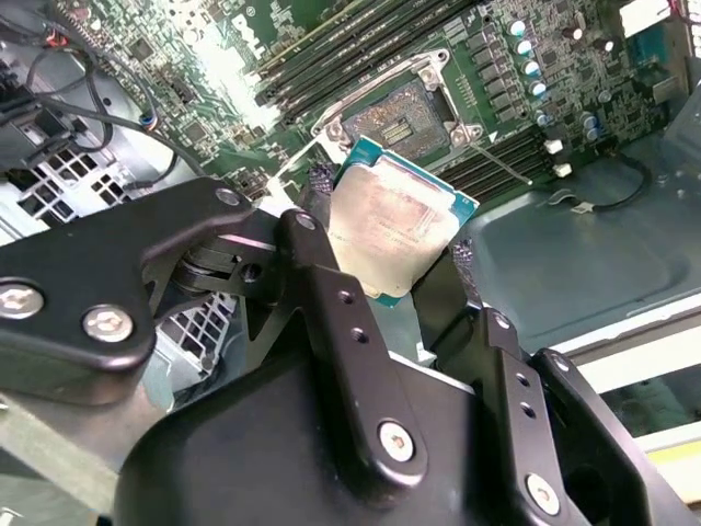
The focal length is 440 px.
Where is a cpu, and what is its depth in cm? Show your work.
Location: (397, 226)
Endpoints: (331, 194), (438, 257)
Size in the image = √((438 − 331)² + (257 − 194)²) = 124 px
Actual size ≈ 4.2 cm
Distance from the camera = focal length × actual size ÷ size in the image = 440 × 4.2 ÷ 124 = 14.9 cm
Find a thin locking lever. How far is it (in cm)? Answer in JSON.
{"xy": [505, 164], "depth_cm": 30.9}
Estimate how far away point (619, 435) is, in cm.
9.3
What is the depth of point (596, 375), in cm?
21.6
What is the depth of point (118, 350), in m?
0.059
